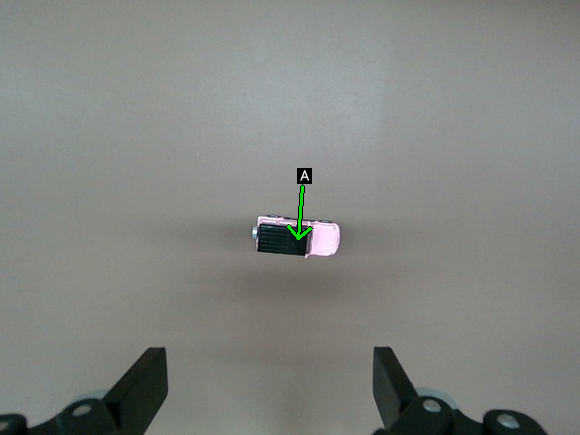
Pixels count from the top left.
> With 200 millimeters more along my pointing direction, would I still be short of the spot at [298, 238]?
yes
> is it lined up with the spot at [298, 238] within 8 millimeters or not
no
